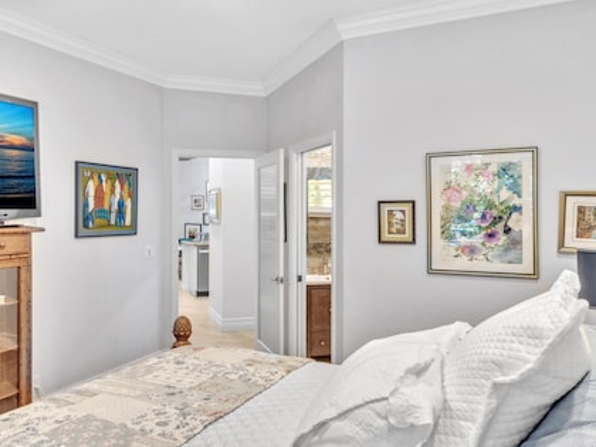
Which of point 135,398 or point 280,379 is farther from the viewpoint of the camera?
point 280,379

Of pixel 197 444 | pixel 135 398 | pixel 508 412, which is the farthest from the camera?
pixel 135 398

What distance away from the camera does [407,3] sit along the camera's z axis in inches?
120

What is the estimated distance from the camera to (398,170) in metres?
3.21

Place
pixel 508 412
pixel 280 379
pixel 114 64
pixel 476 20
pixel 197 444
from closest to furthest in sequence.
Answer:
pixel 508 412 → pixel 197 444 → pixel 280 379 → pixel 476 20 → pixel 114 64

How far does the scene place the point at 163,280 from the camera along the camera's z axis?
172 inches

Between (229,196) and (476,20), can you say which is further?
(229,196)

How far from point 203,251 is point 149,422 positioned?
672 cm

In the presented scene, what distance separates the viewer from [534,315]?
45.7 inches

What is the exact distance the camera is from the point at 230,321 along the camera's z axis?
587 cm

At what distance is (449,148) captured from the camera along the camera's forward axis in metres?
3.09

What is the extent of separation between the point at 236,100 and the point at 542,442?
404cm

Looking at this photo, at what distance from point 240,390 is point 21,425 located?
0.76m

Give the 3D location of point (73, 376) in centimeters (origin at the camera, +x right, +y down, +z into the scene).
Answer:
(-166, 113, 349)

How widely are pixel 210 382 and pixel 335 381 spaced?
730 millimetres

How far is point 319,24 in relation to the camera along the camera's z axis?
3.33 metres

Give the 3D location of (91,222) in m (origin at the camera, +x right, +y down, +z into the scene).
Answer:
(-1.57, -0.01, 3.60)

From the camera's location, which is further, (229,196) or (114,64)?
(229,196)

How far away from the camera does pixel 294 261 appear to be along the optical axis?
4084 millimetres

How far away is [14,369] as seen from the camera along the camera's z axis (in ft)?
8.92

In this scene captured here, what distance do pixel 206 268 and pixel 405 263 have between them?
5.47 m

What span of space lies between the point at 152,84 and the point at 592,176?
10.8ft

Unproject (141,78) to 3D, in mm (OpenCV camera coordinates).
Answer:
(-1343, -1238, 4095)
